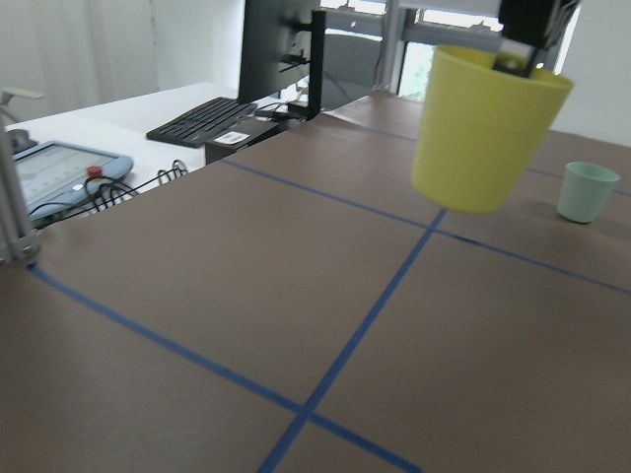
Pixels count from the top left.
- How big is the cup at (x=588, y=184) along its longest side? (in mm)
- 106 mm
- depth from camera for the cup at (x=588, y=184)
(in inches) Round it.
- 28 in
